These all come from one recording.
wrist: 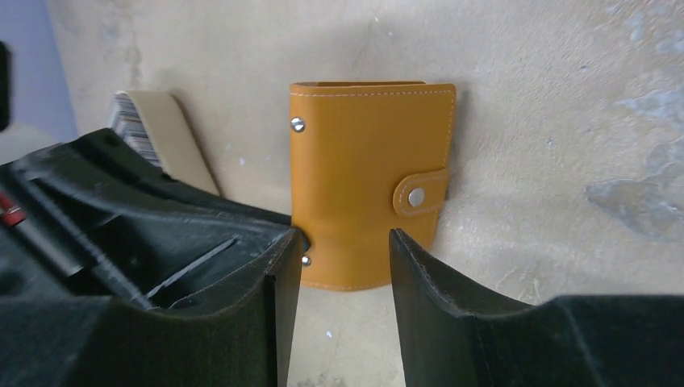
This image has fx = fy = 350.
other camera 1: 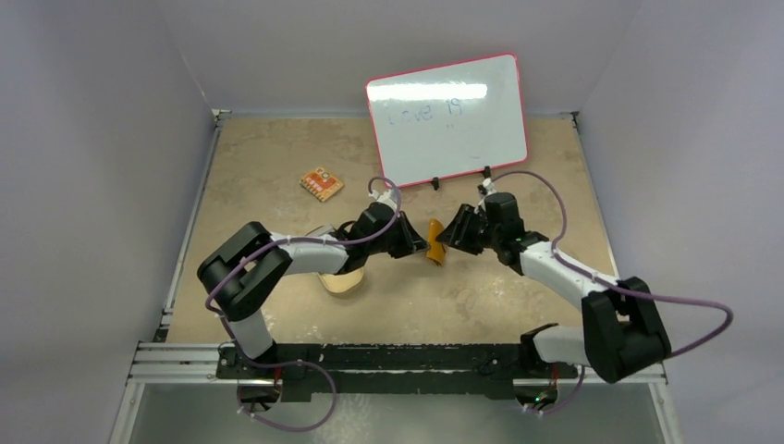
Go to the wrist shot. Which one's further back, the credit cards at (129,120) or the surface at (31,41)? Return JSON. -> {"value": "surface at (31,41)"}
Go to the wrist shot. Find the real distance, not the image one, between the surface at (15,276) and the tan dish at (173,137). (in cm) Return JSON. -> {"value_cm": 20.3}
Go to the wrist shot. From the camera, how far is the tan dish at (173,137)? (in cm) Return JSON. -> {"value_cm": 32.4}
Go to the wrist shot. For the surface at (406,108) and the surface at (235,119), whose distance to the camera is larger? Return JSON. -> {"value": "surface at (235,119)"}
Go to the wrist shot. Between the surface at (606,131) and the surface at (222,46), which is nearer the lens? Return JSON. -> {"value": "surface at (606,131)"}
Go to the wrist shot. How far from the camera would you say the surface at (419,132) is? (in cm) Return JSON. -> {"value_cm": 15.8}
